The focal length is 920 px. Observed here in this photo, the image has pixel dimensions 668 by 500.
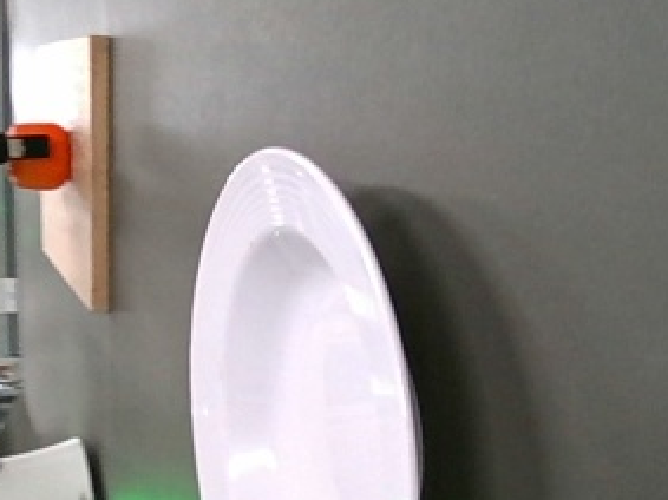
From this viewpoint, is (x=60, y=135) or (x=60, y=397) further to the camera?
(x=60, y=397)

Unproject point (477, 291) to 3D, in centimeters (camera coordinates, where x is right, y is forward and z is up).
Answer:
(4.4, 28.1, -1.3)

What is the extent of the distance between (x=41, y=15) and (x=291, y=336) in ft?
2.848

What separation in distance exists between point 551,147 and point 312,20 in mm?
171

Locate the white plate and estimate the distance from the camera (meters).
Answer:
(305, 442), 0.384 meters

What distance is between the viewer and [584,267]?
23.7 centimetres

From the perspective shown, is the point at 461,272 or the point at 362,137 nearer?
the point at 461,272

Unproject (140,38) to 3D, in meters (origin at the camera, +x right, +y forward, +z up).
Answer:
(-0.140, 0.671, 0.151)

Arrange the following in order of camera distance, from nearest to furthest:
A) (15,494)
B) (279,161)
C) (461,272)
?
1. (461,272)
2. (279,161)
3. (15,494)

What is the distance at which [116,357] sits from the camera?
774 mm

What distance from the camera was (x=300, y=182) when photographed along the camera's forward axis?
1.031ft

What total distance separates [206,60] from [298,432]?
239 millimetres

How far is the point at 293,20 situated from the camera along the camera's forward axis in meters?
0.411

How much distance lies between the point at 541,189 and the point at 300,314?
0.149m

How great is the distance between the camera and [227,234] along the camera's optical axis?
0.396 metres

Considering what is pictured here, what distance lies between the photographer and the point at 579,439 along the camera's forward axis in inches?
9.40

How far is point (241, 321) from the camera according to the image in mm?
407

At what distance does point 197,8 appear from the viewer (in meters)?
0.540
